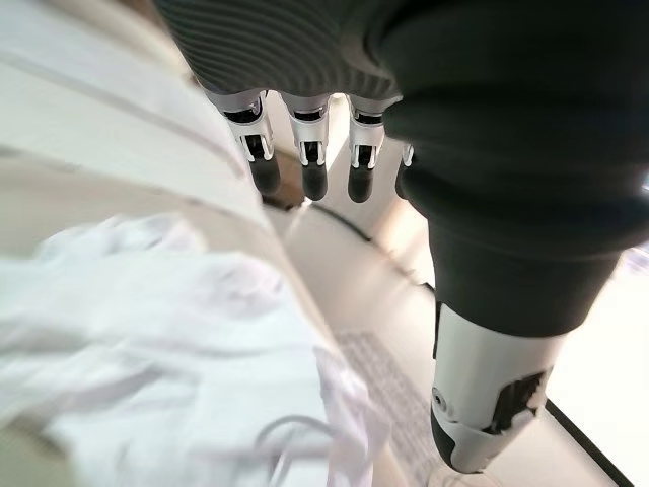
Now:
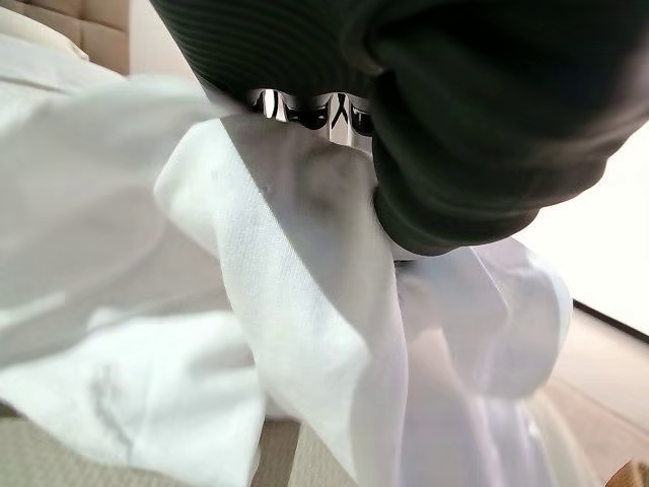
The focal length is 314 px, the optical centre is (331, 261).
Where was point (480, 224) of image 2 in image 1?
on the gripper
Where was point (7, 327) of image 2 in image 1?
[36, 397]
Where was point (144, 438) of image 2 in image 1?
out of view
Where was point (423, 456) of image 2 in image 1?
out of view
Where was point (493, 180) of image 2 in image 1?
on the gripper
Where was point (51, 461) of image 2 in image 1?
out of view
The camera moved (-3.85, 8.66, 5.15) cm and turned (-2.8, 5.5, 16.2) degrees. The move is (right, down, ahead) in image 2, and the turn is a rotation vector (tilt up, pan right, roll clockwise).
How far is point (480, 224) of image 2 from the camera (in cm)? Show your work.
Match in image 1: it moves with the camera, so can't triangulate
Estimated depth ≈ 6.2 cm
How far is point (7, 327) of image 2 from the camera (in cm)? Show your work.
Match in image 1: (36, 397)
Lens distortion: small
Without the rotation = (36, 397) rotated by (2.8, -5.5, -16.2) degrees = (37, 477)
Disparity in y = 477 - 327 = 150 px
Pixels from centre = 477 - 261 = 216 px
Depth = (focal length · move down - pixels from centre · move ahead) / disparity = (314 · 8.66 - 216 · 5.15) / 150 = (2719.24 - 1112.4) / 150 = 1606.84 / 150 = 10.7 cm
